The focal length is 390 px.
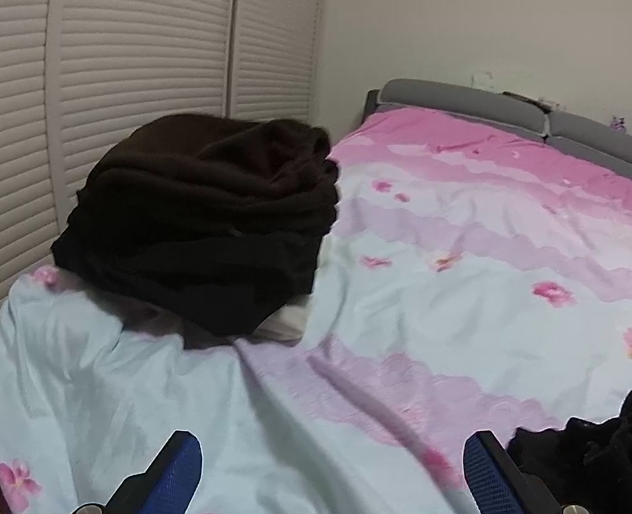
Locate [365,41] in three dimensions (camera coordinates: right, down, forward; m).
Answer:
(0.283, -1.365, 2.170)

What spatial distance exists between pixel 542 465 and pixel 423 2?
98.24 inches

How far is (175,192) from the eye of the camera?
1.156 feet

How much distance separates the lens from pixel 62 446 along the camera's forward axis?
0.26 m

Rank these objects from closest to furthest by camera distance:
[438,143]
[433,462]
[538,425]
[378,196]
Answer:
[433,462], [538,425], [378,196], [438,143]

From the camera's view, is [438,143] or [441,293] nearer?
[441,293]

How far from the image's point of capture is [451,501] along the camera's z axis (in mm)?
200

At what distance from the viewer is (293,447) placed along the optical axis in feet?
0.84

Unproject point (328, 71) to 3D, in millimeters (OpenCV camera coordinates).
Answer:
(66, -1207, 2325)

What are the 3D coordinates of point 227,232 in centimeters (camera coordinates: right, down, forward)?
(-8.4, -2.5, 37.0)

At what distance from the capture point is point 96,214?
0.36 m

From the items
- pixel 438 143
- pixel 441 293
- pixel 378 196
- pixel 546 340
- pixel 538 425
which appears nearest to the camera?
pixel 538 425

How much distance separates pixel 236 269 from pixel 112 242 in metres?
0.14

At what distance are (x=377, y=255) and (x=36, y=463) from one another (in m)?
0.49

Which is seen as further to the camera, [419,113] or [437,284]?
[419,113]

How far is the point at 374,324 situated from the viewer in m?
0.41

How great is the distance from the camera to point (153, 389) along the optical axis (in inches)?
11.15

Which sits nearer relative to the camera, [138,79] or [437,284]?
[437,284]

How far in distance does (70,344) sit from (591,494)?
1.477 feet

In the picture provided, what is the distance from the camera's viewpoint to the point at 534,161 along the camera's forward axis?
134.7 centimetres

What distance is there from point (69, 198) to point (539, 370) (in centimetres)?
120.1

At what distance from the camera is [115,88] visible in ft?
3.46

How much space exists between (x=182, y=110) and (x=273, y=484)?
146.4cm
